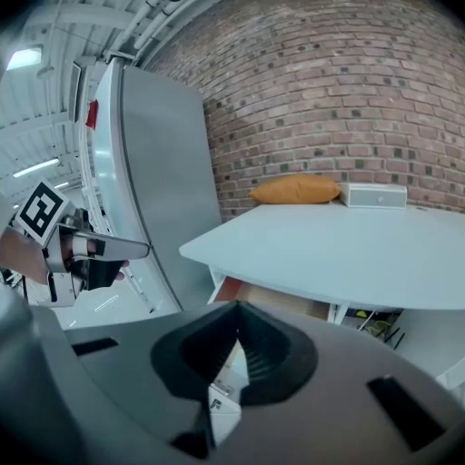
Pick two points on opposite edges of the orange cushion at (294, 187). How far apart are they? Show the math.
Real size ≈ 11.4 cm
Edge pixels: (294, 175), (295, 203)
Apparent size = √((295 - 294)² + (203 - 175)²) = 28 px
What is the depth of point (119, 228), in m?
0.537
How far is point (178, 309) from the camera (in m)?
0.641
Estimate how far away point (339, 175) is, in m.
0.540
